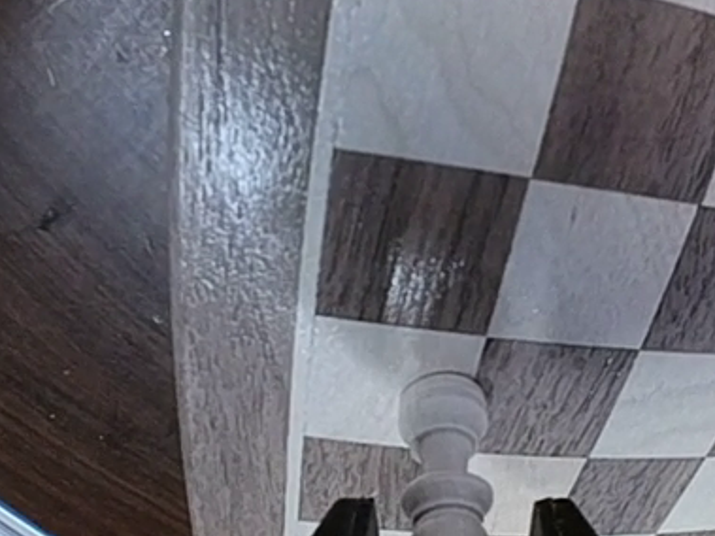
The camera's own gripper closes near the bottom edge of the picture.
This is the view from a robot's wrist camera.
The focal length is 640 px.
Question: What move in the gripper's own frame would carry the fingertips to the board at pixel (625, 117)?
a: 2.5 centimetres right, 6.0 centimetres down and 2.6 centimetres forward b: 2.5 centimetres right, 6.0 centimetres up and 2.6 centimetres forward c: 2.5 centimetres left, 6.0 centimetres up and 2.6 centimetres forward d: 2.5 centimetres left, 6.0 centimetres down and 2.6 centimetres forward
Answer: b

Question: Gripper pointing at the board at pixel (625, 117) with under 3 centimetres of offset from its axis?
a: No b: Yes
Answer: a

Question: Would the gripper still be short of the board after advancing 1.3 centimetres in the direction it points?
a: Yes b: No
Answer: a

